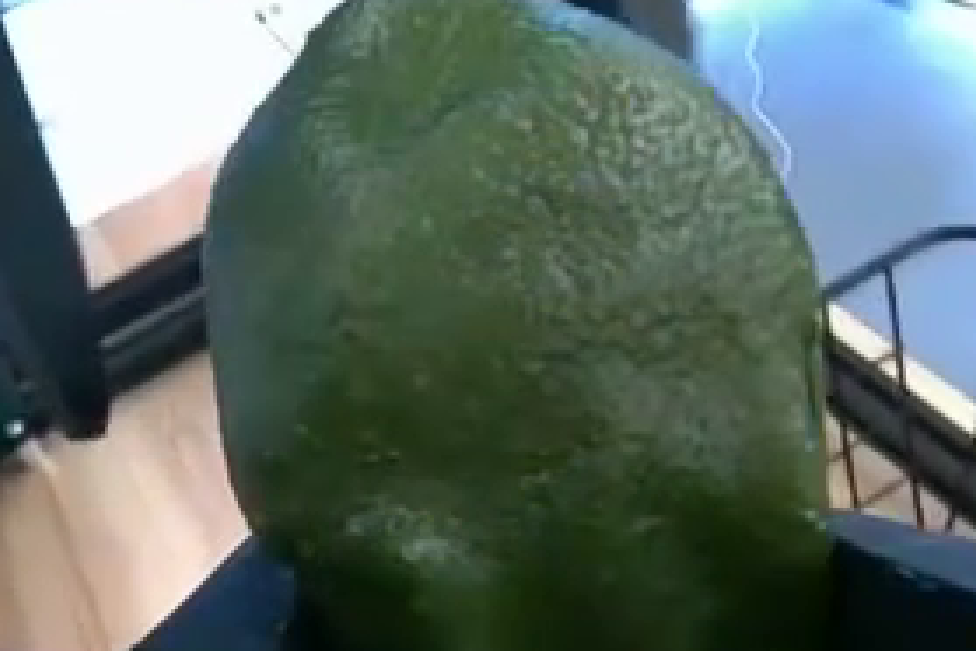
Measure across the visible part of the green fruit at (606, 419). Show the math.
Real span ≈ 4.6 cm
Opposite edges: (226, 430), (820, 413)
Apparent span = √((820 - 226)² + (430 - 413)²) = 594 px
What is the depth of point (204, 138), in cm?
79.9
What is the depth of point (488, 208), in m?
0.08
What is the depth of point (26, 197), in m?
0.13
